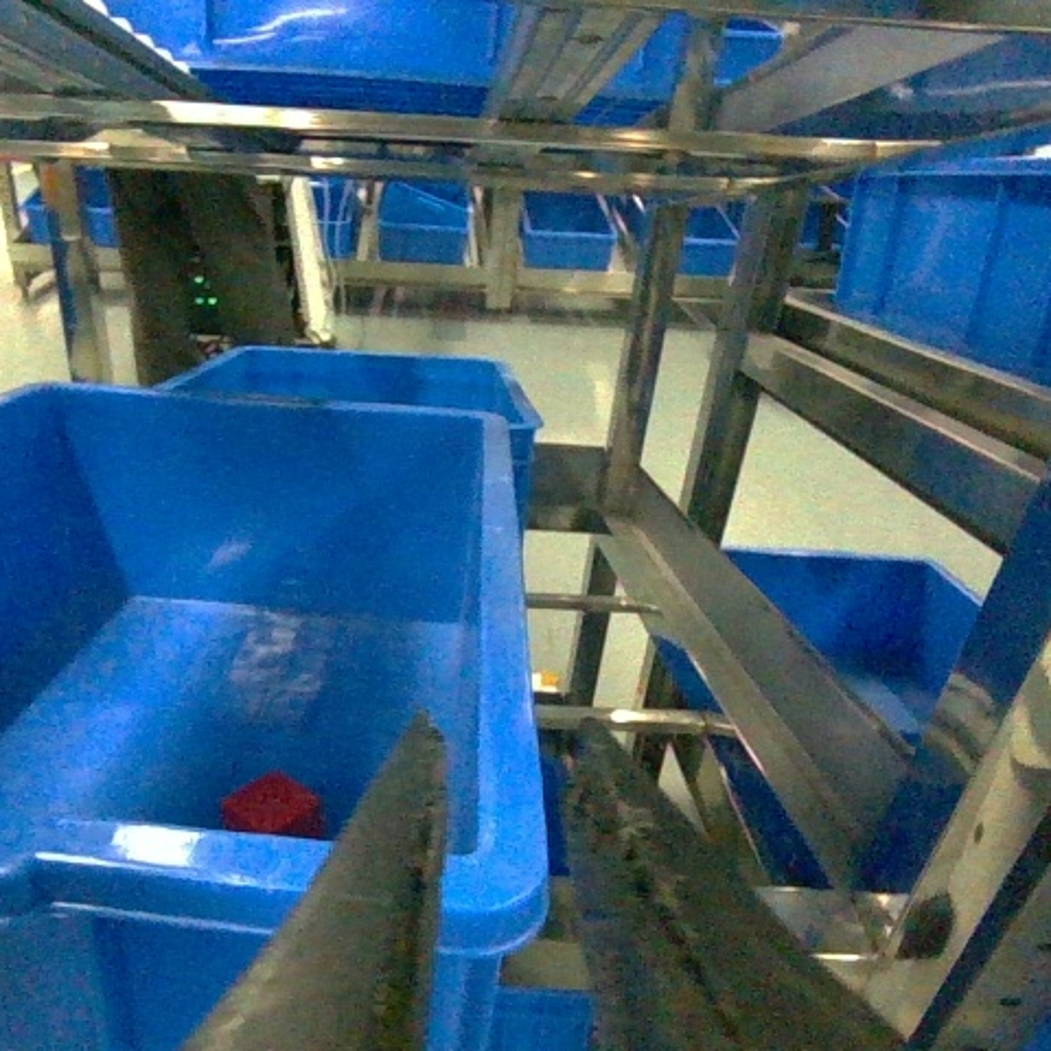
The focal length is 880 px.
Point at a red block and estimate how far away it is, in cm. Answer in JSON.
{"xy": [272, 804], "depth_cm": 42.2}
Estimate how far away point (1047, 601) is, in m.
0.325
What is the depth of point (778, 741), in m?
0.591
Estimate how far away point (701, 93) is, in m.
0.758
